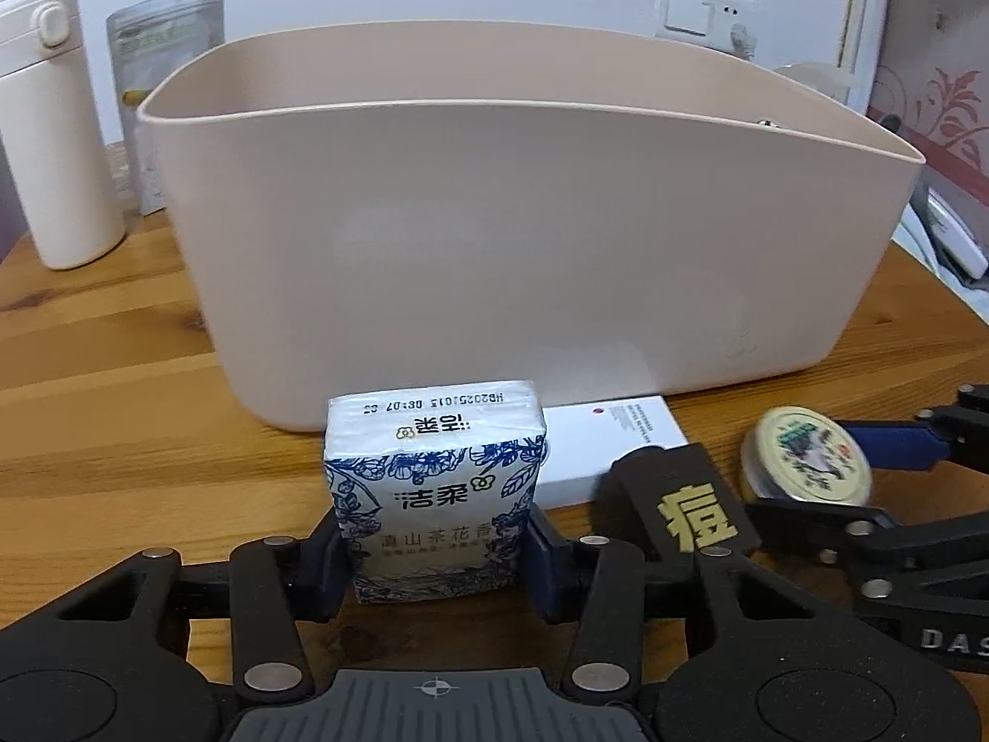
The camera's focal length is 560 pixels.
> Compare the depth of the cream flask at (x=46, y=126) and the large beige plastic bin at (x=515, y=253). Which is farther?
the cream flask
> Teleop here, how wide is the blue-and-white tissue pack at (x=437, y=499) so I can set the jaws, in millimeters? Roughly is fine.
44mm
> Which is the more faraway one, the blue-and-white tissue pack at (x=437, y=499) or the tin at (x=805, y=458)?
the tin
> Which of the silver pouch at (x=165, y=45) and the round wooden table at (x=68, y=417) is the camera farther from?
the silver pouch
